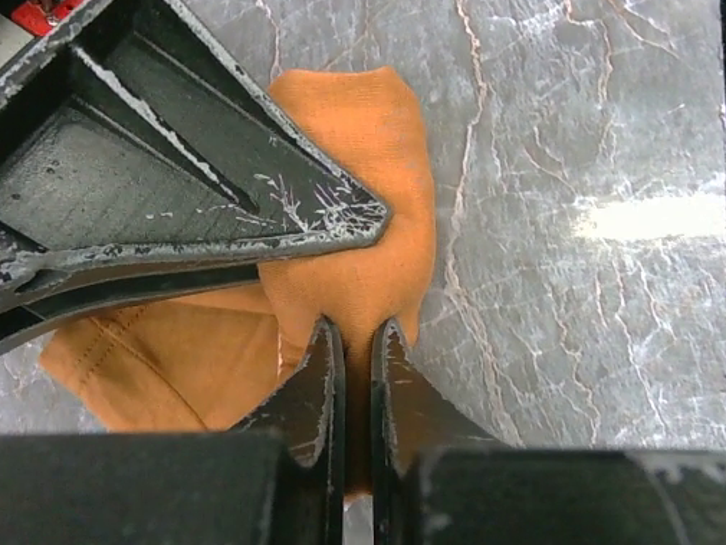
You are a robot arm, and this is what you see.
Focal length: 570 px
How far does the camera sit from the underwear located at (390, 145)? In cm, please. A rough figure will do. 15 cm
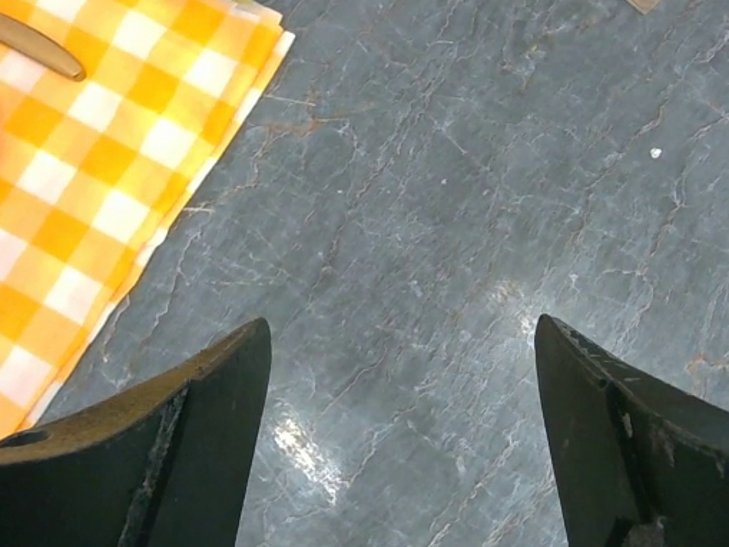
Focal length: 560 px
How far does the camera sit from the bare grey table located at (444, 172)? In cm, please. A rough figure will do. 34 cm
